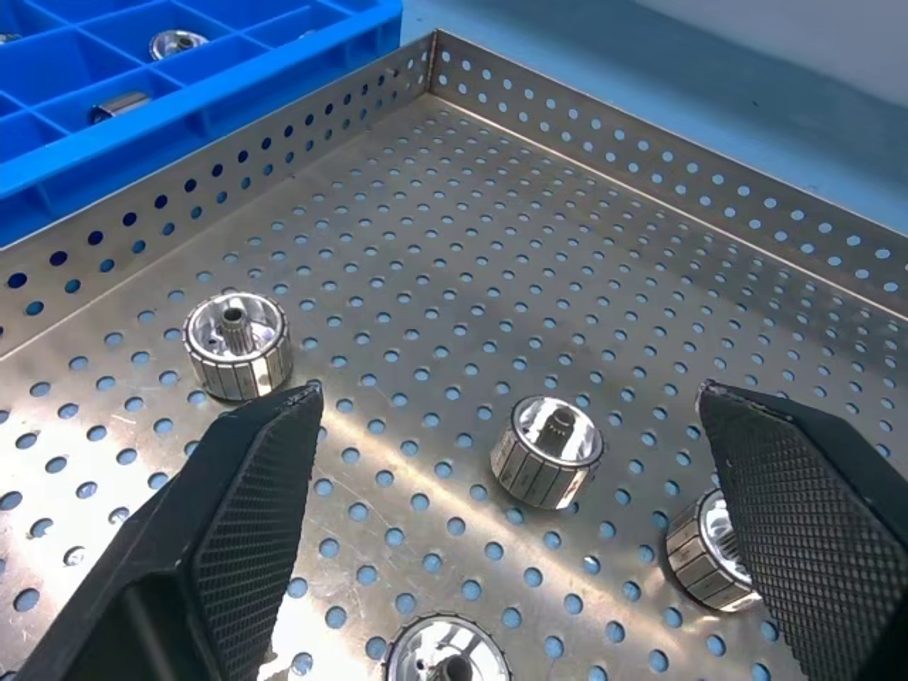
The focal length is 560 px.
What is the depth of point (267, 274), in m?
0.278
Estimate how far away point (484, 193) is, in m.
0.350
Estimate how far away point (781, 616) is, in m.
0.078
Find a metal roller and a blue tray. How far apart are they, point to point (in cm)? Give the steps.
Metal roller: pixel (234, 332), depth ~ 21.8 cm
Blue tray: pixel (80, 56), depth ~ 31.9 cm
Offset in the image plane ~ 20.5 cm
Depth offset = 31.9 - 21.8 = 10.1 cm
Distance = sqrt(offset in the image plane**2 + depth offset**2) = sqrt(20.5**2 + 10.1**2) = 22.9 cm
